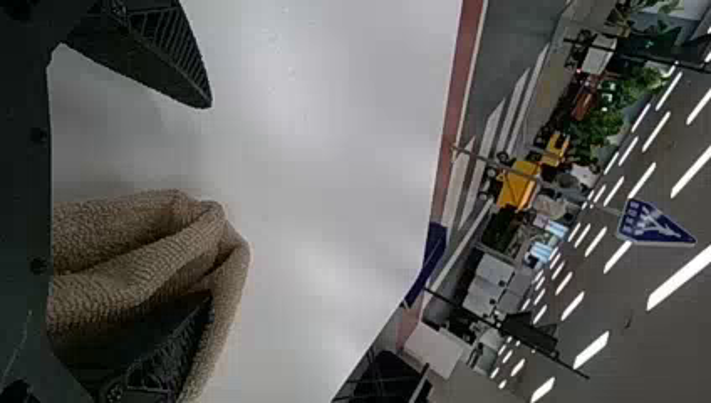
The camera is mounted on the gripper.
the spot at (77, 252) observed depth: 0.15 meters
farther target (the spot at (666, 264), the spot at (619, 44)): The spot at (619, 44)
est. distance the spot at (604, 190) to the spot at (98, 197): 9.06 meters
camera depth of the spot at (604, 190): 7.51 meters
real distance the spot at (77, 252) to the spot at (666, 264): 5.81 meters
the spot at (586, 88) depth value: 7.27 meters
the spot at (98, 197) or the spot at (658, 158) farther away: The spot at (658, 158)
